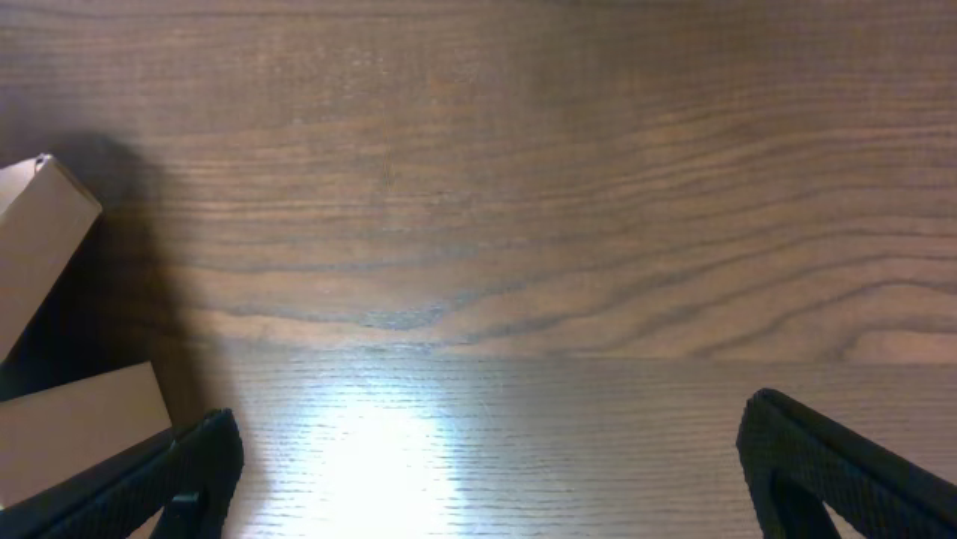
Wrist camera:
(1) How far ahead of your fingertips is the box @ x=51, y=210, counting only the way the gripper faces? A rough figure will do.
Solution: 18 cm along the approach axis.
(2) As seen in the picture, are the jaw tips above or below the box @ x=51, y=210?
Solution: The jaw tips appear below the box @ x=51, y=210 in the picture.
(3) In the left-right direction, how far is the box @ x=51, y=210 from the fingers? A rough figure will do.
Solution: Just about 23 cm left.
